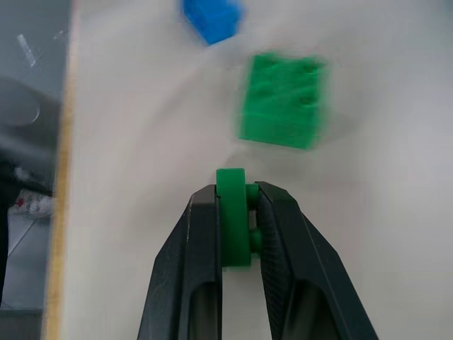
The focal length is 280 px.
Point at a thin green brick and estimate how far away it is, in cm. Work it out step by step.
Position in the image: (233, 216)
Edges: (236, 168), (240, 266)
Size in pixels = sqrt((240 - 236)^2 + (266 - 168)^2) = 98 px
Actual size: about 3.1 cm
Depth = focal length * actual size / size in pixels = 280 * 3.1 / 98 = 8.9 cm
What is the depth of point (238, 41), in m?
0.156
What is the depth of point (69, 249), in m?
0.109
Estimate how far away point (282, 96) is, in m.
0.111
